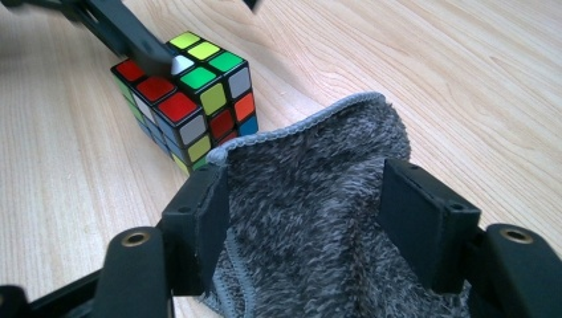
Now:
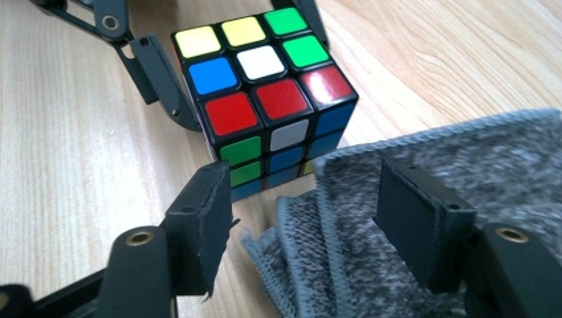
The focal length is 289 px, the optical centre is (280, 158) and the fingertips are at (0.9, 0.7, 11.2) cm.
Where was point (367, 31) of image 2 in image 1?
[280, 61]
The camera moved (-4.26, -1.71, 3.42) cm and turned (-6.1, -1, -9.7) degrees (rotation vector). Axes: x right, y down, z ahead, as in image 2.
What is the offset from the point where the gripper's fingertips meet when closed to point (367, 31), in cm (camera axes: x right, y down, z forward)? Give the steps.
Match in image 1: (280, 61)
Lens distortion: small
Without the rotation = (280, 61) rotated by (6.1, 1, 9.7) degrees = (305, 27)
Disparity in x = 305 - 367 = -62 px
Pixels from centre = 305 - 280 = 25 px
Depth = (focal length * move right - pixels from centre * move ahead) / disparity = (289 * (-4.26) - 25 * 3.42) / (-62) = (-1231.14 - 85.5) / (-62) = -1316.64 / (-62) = 21.2 cm
Right of the camera ~ 6.5 cm
Down from the camera ~ -9.5 cm
From the fingertips = (right, down, depth) - fingertips = (6.5, -9.5, 21.2) - (0.9, 0.7, 11.2) = (5.6, -10.2, 10.0) cm
Between the fingers? no
